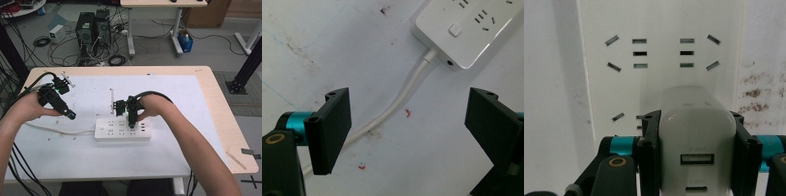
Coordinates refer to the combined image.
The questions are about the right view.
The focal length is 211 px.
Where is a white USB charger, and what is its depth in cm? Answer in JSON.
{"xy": [696, 169], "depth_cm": 8.4}
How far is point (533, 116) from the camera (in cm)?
15.2
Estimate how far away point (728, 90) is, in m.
0.123
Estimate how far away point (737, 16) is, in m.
0.108
